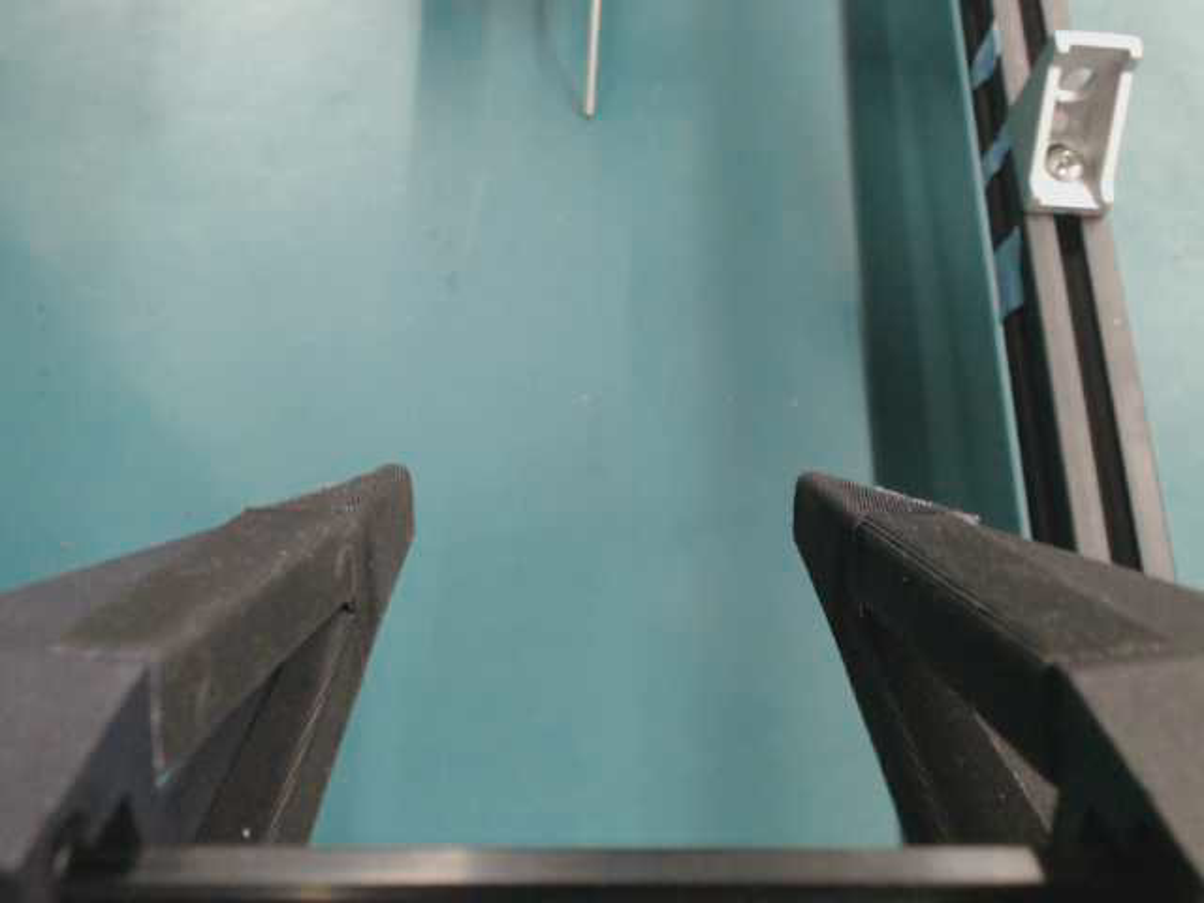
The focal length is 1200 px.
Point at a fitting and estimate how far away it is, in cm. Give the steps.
Position in the image: (1071, 117)
Opposite edges: (1009, 110), (1121, 132)
Span in pixels = √((1121 - 1009)² + (132 - 110)²) = 114 px
Actual span ≈ 2.5 cm
Depth = focal length × actual span / span in pixels = 1200 × 2.5 / 114 = 26.3 cm
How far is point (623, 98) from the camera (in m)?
0.318
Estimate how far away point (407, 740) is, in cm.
24.2
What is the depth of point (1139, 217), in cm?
31.2
